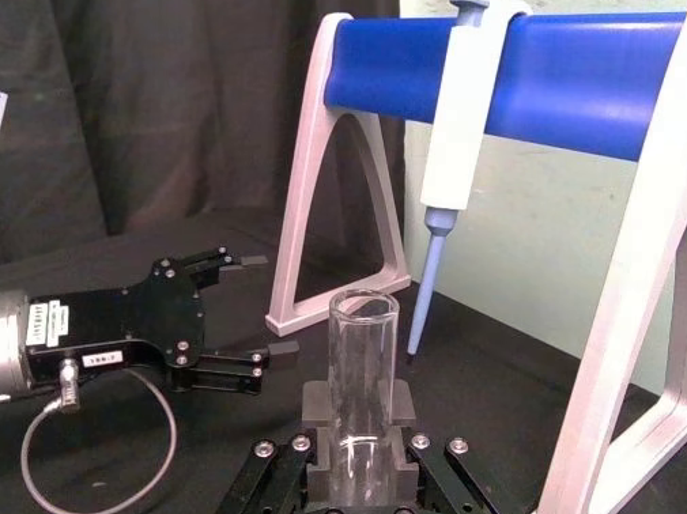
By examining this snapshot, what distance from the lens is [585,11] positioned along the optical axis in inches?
25.66

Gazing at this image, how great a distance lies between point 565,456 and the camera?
0.966 feet

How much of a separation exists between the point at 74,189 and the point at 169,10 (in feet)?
0.866

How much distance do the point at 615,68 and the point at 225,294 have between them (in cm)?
42.5

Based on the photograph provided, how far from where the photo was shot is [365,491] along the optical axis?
0.477 ft

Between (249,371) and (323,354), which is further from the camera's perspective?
(323,354)

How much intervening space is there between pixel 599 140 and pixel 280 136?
1.970 ft

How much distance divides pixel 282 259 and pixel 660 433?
0.317 metres

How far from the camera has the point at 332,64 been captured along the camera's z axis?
43.3 cm

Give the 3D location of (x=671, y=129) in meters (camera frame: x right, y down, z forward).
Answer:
(0.144, -0.056, 0.239)

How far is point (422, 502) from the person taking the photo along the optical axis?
14.3cm

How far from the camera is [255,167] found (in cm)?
81.9

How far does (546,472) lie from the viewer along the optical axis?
366mm

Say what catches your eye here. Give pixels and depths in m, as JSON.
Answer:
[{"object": "tube", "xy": [363, 367], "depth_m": 0.141}]

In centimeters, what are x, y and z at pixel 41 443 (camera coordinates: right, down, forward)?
(-21.5, 13.3, 37.4)

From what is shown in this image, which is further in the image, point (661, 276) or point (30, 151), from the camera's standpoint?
point (30, 151)

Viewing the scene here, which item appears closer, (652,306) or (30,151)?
(652,306)

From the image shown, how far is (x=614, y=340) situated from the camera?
10.47 inches
